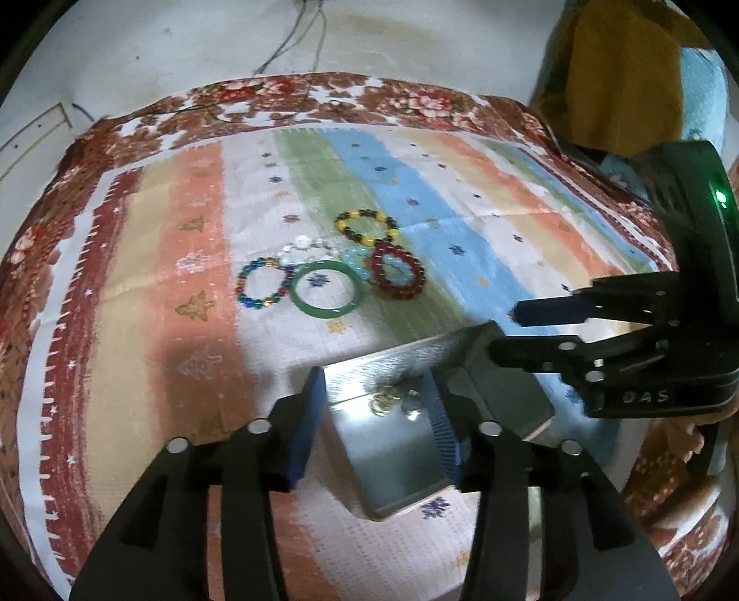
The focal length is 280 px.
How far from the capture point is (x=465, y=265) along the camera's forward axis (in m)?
0.354

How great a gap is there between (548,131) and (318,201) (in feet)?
4.200

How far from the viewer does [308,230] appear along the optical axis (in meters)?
0.346

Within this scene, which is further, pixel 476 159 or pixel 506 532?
pixel 476 159

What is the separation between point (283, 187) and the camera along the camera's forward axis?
401 mm

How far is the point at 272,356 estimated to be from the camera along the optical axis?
231 mm

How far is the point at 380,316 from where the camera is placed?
0.922ft

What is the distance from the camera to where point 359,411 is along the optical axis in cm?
21.4

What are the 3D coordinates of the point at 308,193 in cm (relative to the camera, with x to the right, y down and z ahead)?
(-9.9, -16.9, 39.8)

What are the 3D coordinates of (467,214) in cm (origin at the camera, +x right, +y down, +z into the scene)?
(15.5, -15.1, 43.5)

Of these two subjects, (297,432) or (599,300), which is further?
(599,300)

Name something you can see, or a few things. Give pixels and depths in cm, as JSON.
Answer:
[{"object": "metal tray", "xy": [397, 444], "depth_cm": 20.2}]

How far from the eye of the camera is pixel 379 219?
1.259 ft

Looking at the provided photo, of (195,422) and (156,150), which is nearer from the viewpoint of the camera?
(195,422)

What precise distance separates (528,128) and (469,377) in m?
1.257

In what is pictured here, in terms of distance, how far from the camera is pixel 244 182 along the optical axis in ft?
1.290

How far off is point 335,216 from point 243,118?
52.6 centimetres

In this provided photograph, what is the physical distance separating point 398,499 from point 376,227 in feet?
1.037
